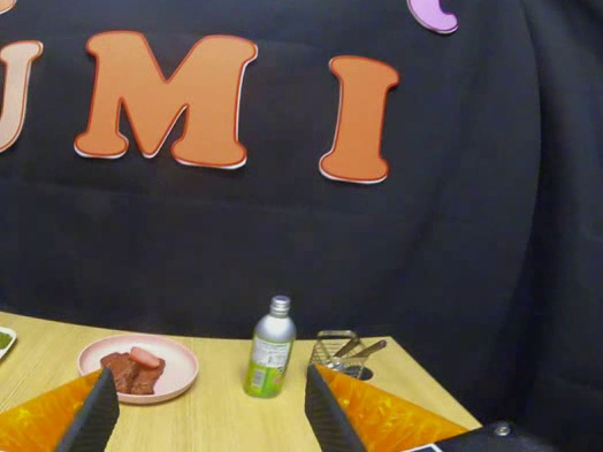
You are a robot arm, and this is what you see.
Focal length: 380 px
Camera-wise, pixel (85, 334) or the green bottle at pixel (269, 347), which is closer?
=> The green bottle at pixel (269, 347) sits closer.
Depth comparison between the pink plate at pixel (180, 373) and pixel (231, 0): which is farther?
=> It's pixel (231, 0).
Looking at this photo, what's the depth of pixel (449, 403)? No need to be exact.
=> 56 cm.
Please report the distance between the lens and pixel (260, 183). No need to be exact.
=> About 77 cm.
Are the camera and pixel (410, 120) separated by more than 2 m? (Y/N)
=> N
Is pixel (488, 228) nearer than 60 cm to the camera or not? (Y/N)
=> N
